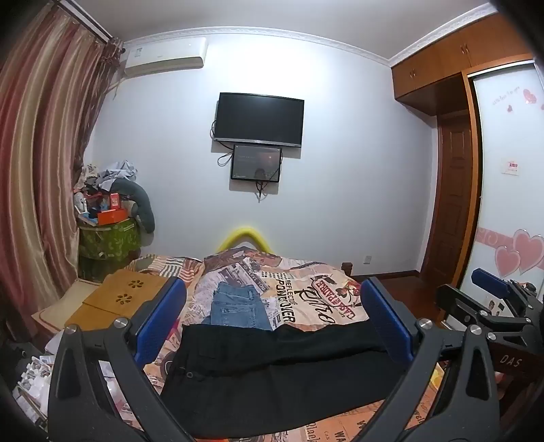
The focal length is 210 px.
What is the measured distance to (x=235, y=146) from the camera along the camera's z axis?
1594mm

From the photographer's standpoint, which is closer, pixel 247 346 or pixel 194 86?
pixel 247 346

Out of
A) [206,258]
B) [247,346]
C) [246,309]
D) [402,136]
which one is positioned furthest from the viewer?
[402,136]

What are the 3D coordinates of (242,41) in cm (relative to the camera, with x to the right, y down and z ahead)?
(-29.5, -169.6, 144.9)

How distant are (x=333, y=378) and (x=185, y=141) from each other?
1.830 meters

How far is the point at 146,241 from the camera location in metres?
1.693

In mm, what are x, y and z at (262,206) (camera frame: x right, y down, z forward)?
(-92, -111, 1779)

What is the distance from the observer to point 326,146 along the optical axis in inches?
68.79

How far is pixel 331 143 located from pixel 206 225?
4.343 feet

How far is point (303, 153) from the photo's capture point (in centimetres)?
173.7

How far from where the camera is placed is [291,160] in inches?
68.31

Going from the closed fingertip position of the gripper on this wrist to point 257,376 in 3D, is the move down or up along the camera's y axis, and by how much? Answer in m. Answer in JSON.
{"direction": "down", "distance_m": 0.311}

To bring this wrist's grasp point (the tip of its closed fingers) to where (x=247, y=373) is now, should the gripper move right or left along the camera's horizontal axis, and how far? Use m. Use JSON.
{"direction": "left", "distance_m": 0.059}

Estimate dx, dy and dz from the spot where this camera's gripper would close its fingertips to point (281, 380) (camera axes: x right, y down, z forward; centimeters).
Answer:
(1.8, 30.4, 21.1)

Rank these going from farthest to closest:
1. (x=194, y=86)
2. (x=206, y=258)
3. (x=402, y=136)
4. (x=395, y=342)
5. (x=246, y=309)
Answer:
(x=402, y=136) → (x=194, y=86) → (x=206, y=258) → (x=246, y=309) → (x=395, y=342)

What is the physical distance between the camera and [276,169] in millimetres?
1664

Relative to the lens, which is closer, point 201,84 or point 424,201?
point 201,84

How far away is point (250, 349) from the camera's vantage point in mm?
454

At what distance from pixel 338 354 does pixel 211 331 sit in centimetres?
35.5

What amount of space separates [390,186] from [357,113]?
804 millimetres

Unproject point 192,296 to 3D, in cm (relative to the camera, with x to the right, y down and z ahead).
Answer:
(-32.6, 31.1, 75.9)

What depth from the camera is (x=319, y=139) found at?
172.9cm

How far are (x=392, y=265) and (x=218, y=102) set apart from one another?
2.460 metres

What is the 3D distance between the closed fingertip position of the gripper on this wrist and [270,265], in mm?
893

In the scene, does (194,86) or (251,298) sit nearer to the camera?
(251,298)

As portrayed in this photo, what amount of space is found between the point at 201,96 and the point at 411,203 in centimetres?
239.6

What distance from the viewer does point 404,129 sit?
1806 millimetres
